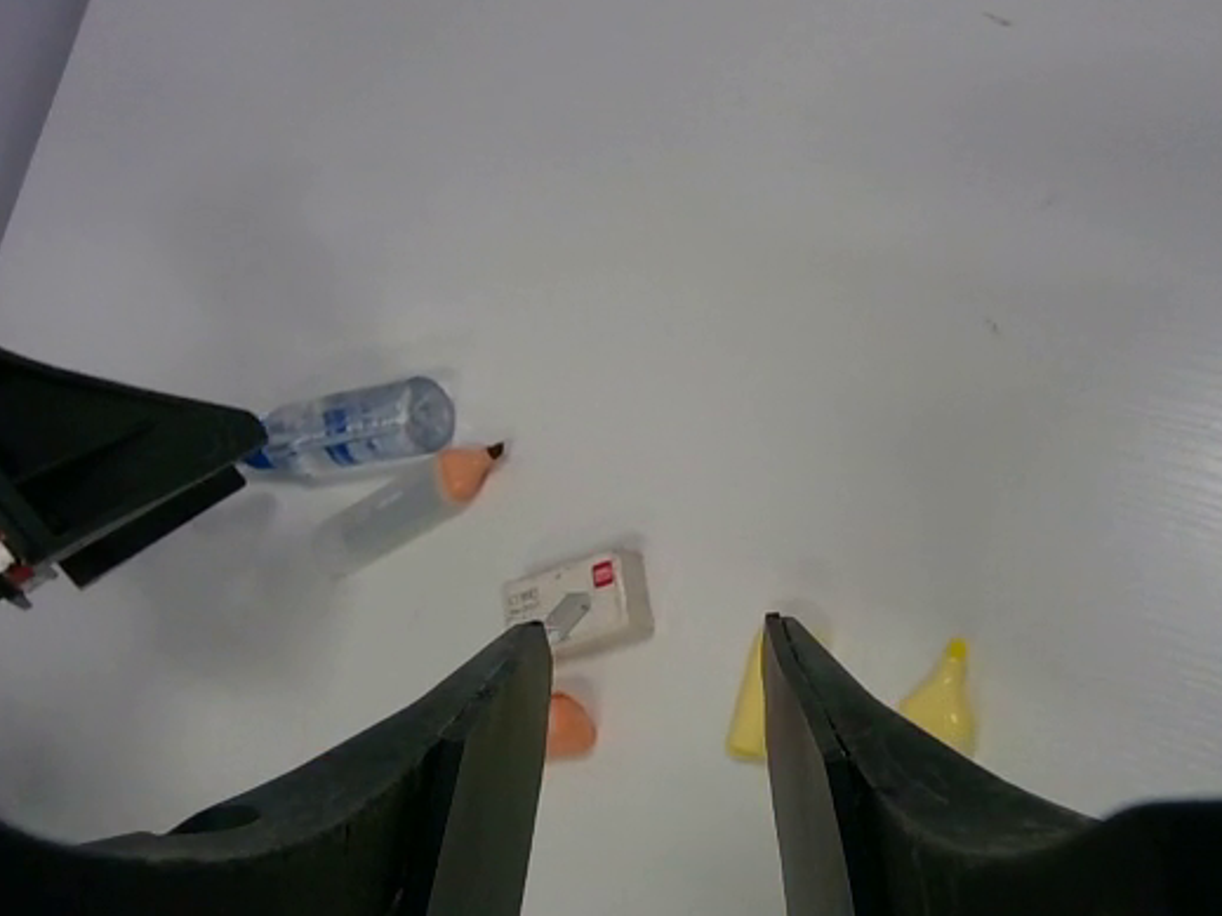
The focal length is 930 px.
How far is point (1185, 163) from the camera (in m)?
0.263
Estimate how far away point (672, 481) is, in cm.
32.6
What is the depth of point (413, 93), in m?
0.438
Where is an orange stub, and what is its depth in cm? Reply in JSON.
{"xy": [570, 728], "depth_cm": 31.3}
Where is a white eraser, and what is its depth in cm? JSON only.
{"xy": [592, 603], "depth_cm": 31.6}
